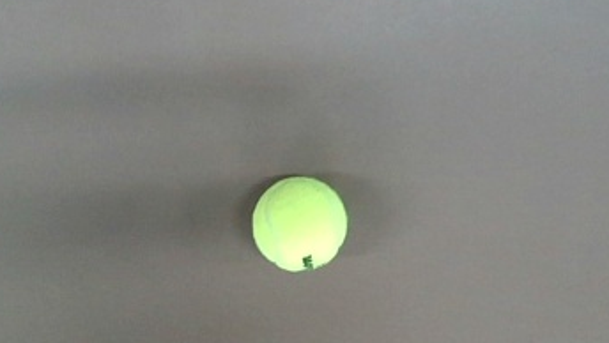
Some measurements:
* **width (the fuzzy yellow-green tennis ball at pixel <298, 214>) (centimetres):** 6.5
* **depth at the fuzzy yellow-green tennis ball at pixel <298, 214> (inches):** 18.7
